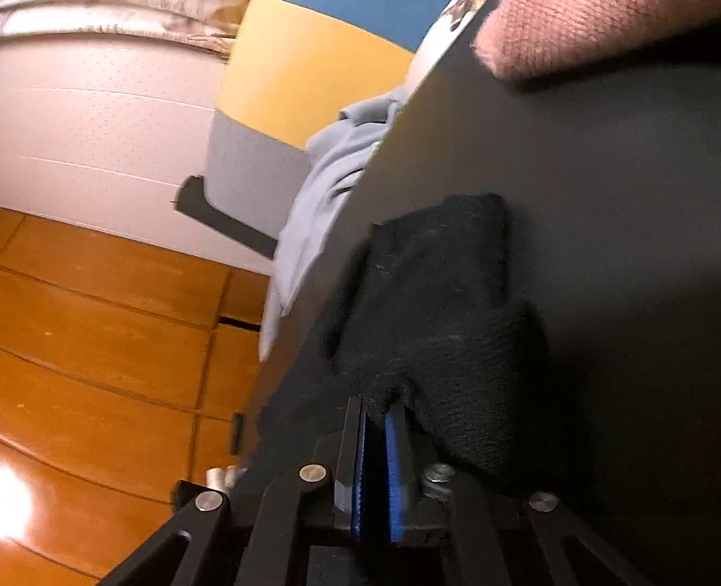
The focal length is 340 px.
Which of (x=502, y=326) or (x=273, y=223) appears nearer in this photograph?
(x=502, y=326)

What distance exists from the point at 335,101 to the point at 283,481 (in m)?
0.87

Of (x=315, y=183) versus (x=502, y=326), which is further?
(x=315, y=183)

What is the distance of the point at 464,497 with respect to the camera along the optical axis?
0.06 meters

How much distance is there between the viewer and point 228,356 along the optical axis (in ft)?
4.37

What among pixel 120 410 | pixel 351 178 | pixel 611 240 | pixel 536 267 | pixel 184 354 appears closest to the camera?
pixel 611 240

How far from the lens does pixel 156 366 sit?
1167mm

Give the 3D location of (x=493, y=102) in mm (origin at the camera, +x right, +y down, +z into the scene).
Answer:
(77, -114, 166)

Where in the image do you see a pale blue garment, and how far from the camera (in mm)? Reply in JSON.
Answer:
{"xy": [321, 175], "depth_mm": 755}

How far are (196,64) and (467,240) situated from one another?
1.15m

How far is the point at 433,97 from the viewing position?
25.4 centimetres

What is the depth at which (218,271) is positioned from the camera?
1.54 metres

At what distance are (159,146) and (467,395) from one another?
1359mm

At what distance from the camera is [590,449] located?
2.85 inches

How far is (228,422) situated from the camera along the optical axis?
1188mm

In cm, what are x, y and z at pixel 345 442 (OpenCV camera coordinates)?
(-0.5, 4.2, 8.9)

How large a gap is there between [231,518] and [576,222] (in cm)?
13.8

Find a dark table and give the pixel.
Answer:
(648, 164)

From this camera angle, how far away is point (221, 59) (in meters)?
0.82
